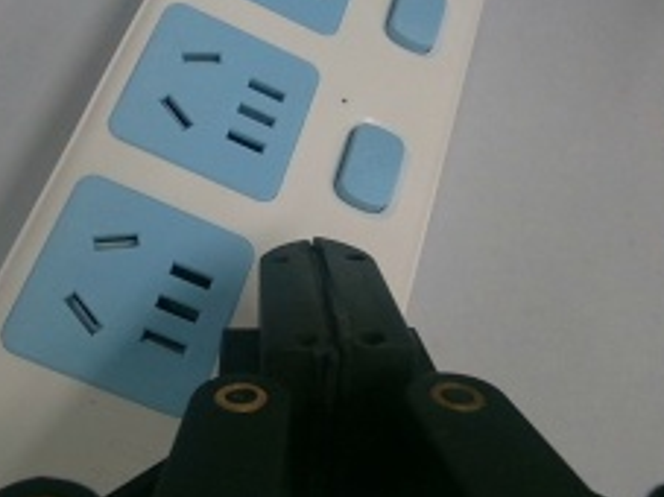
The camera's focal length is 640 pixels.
* **greater camera distance (point (x=466, y=214), the power strip at (x=217, y=153)):** point (x=466, y=214)
* **farther object (point (x=30, y=57) | point (x=16, y=290)):** point (x=30, y=57)
* **camera-to-point (x=536, y=48) distance:** 202 mm
* **depth of point (x=317, y=276):** 94 mm
